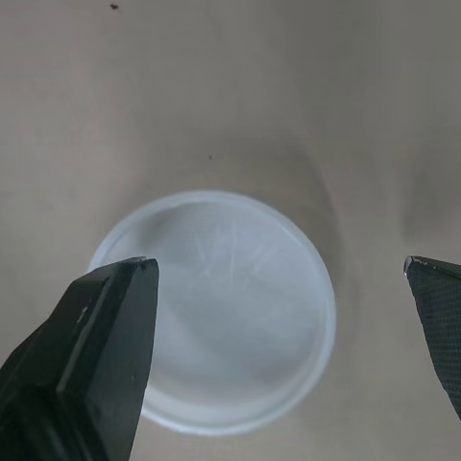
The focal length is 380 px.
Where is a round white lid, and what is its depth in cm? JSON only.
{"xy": [217, 318], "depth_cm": 11.0}
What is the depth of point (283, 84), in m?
0.106
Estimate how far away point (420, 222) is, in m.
0.111
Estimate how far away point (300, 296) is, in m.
0.109
